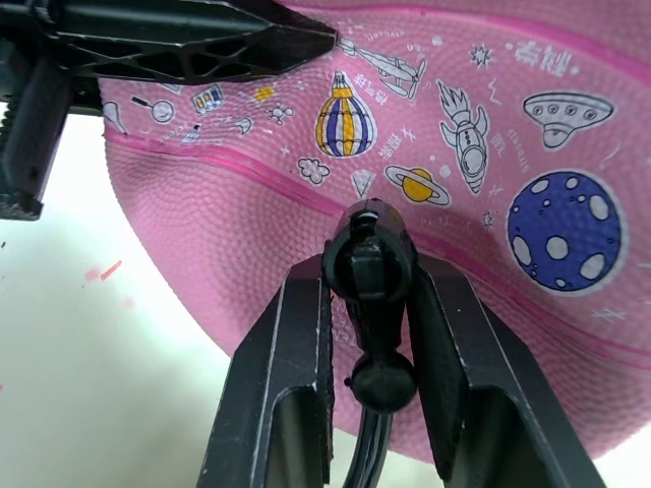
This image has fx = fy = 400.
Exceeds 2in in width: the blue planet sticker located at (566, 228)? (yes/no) No.
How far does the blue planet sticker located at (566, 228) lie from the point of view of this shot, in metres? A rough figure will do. ~0.09m.
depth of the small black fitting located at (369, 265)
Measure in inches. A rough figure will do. ~3in.
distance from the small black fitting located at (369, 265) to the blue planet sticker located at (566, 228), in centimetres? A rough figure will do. ~4cm.
